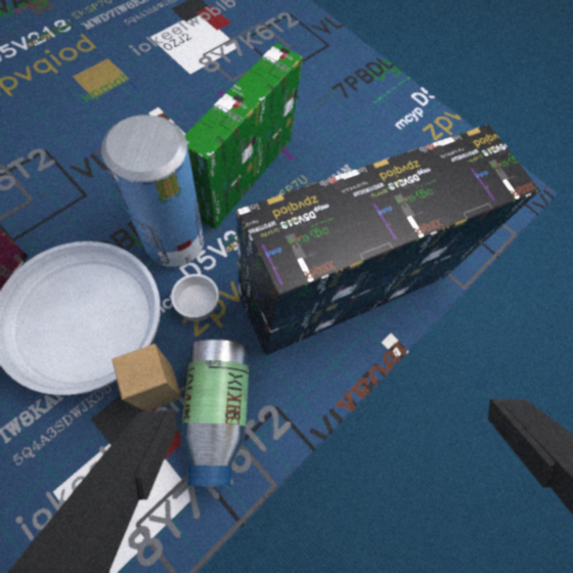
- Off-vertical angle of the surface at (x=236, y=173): 0°
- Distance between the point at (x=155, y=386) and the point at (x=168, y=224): 11.7 cm
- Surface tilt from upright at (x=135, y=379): 90°
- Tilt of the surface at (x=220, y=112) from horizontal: 0°
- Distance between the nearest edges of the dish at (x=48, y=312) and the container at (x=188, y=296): 0.9 cm
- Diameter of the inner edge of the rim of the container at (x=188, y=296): 3.5 cm
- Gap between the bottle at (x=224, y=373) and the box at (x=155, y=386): 0.6 cm
